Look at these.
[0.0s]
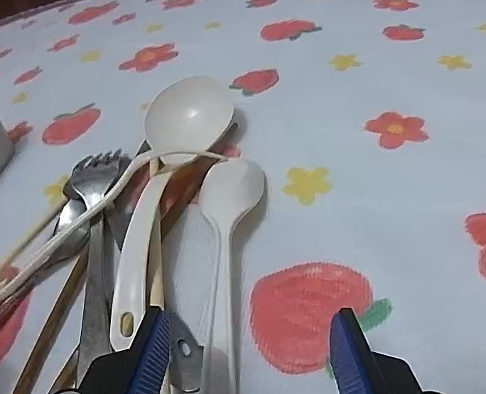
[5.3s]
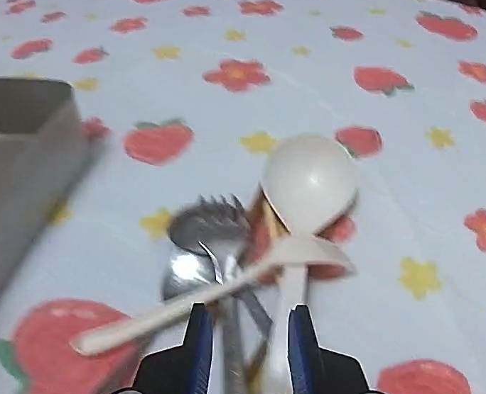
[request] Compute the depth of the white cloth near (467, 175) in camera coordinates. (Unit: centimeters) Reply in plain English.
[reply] Close to 27.6 centimeters.
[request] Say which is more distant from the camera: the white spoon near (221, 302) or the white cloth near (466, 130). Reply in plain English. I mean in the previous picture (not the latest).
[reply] The white cloth is the farther one.
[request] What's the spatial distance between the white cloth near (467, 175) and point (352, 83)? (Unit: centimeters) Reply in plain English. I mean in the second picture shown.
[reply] About 13.3 centimeters.
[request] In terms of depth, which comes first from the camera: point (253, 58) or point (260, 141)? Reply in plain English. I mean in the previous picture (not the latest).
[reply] That's point (260, 141).
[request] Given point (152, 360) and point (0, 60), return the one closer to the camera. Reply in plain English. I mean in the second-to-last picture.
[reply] The closer one is point (152, 360).
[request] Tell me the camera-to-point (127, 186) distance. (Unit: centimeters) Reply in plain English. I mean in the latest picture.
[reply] Looks like 27.7 centimeters.
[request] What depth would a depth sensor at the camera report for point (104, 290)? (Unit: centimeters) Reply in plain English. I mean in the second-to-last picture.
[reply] 18.2 centimeters.
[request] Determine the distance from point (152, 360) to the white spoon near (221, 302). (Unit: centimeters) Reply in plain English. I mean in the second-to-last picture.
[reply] Best guess: 7.0 centimeters.
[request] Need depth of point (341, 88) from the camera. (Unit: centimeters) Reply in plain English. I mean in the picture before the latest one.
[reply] Point (341, 88) sits about 27.4 centimeters away.
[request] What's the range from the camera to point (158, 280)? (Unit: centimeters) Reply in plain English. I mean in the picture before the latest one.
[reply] 17.3 centimeters.
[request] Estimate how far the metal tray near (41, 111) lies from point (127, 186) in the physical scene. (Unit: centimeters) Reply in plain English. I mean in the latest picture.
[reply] Straight line: 9.5 centimeters.
